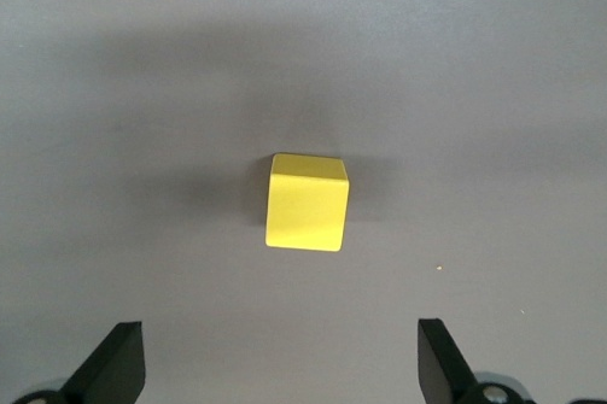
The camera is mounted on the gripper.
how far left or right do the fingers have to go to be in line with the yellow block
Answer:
0.9 cm right, roughly.
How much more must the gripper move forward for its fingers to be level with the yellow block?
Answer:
12.9 cm.
